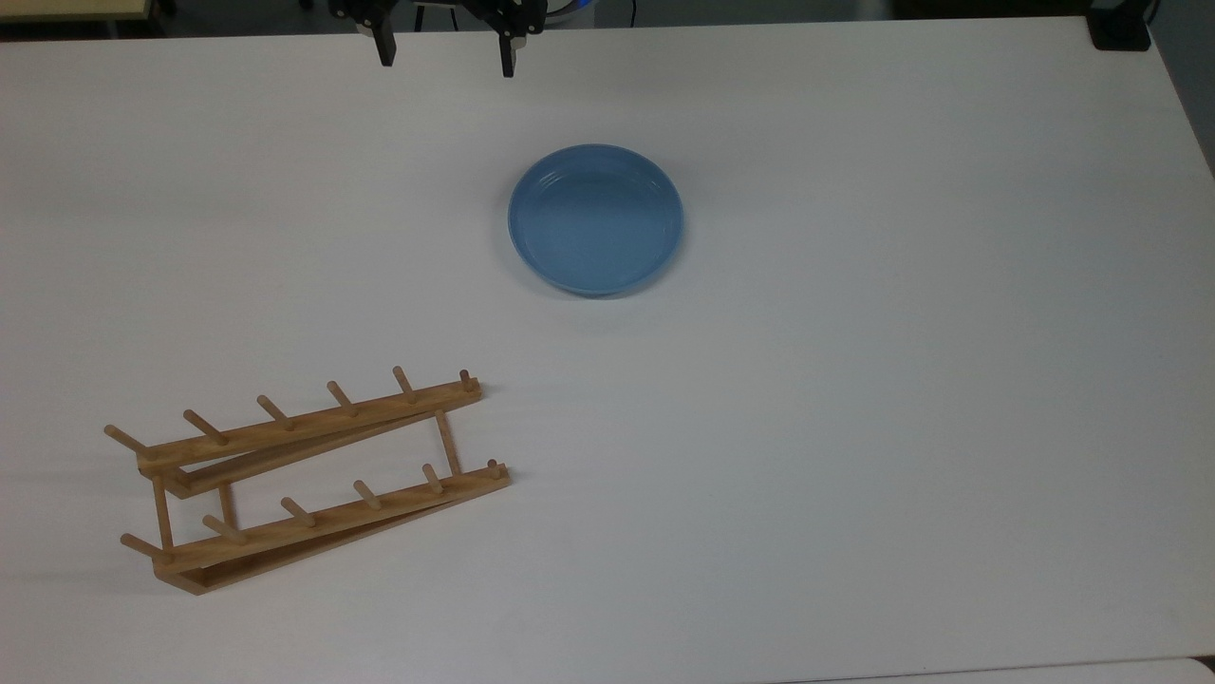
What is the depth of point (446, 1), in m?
0.589
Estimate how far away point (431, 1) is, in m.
0.590
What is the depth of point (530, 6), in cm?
58.5
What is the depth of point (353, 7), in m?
0.605
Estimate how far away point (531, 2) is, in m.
0.582
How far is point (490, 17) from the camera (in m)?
0.596
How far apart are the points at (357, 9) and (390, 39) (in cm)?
3.9
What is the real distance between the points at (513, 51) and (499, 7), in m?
0.032
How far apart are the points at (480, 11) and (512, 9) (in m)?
0.032
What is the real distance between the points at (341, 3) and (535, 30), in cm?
13.8
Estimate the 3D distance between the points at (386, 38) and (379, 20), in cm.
1.9
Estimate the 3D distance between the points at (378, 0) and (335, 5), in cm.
3.6
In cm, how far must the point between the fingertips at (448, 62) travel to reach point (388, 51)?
4.5
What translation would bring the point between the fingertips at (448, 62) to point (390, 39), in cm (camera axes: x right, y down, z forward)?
-4.2, -1.4, -0.9
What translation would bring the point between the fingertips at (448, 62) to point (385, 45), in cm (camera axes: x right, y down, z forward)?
-4.4, -0.7, -1.8
